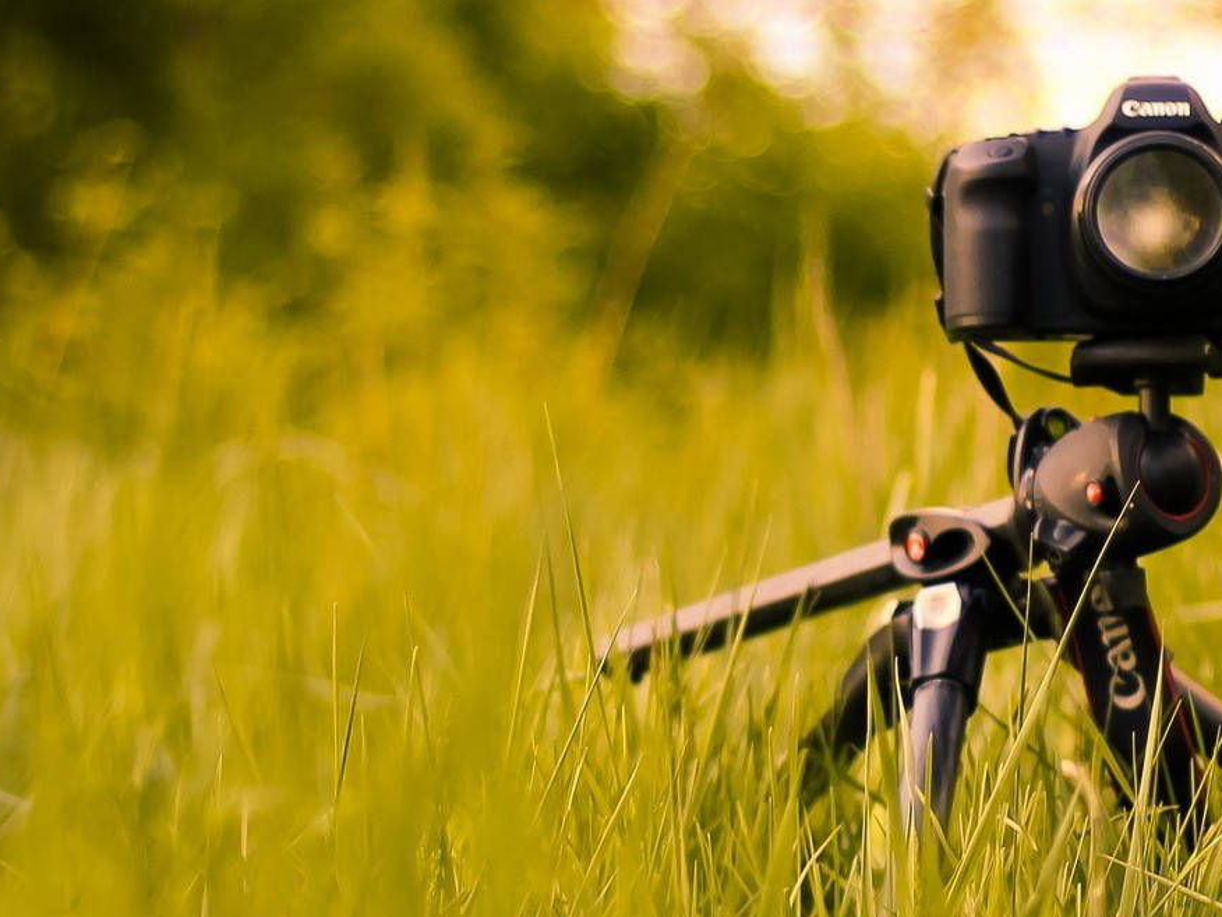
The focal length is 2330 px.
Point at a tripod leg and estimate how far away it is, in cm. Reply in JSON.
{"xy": [1133, 691], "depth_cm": 99.1}
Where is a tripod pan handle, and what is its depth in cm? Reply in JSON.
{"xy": [804, 591], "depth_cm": 102.3}
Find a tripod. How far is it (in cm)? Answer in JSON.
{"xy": [1051, 598], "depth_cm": 98.6}
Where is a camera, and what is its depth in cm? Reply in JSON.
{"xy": [1119, 226], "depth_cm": 95.4}
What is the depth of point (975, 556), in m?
1.00
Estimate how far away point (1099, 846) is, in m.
0.90
